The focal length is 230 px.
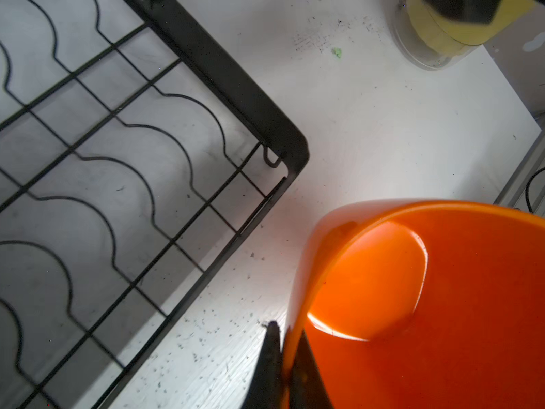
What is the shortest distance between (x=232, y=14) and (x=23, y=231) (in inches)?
9.45

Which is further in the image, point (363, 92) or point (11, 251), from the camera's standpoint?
point (363, 92)

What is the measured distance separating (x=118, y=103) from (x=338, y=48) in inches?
8.89

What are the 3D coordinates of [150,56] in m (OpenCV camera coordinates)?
(-0.099, -0.113, 0.190)

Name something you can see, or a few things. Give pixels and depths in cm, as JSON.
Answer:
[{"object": "dish rack", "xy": [241, 96], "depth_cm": 16.5}]

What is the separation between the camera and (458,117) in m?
0.284

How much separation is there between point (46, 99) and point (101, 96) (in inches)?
1.26

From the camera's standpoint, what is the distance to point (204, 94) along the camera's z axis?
202 mm

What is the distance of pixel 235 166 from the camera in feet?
0.655

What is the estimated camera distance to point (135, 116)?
0.594 ft

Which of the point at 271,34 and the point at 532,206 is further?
the point at 532,206

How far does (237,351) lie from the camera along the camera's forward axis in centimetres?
19.4

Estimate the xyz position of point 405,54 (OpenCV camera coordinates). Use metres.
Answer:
(0.167, -0.175, 0.276)

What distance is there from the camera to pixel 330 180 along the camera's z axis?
231mm

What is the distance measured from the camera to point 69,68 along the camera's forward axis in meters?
0.170

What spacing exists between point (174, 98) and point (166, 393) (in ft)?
0.704

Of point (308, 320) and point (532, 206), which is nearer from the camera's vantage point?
point (308, 320)

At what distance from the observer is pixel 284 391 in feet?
0.224
